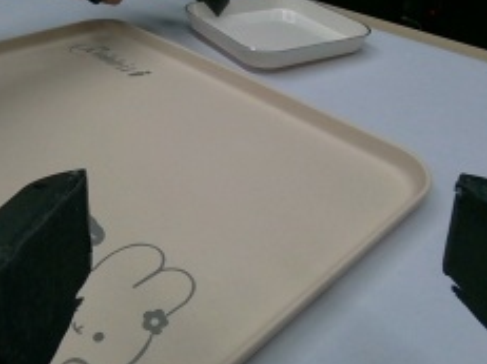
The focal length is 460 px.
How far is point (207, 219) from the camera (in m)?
0.250
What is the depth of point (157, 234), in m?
0.240
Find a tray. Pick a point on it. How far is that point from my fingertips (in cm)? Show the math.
Where the fingertips would meet: pixel (259, 186), depth: about 11.2 cm
Tray: pixel (275, 28), depth: about 50.0 cm
Forward = object depth - fingertip depth = 50.0 - 11.2 = 38.8 cm
Right of the fingertips: about 4.8 cm
Down from the fingertips: about -15.0 cm
Distance = sqrt(forward^2 + right^2 + down^2) = sqrt(38.8^2 + 4.8^2 + (-15.0)^2) = 41.9 cm
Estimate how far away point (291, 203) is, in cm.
26.2
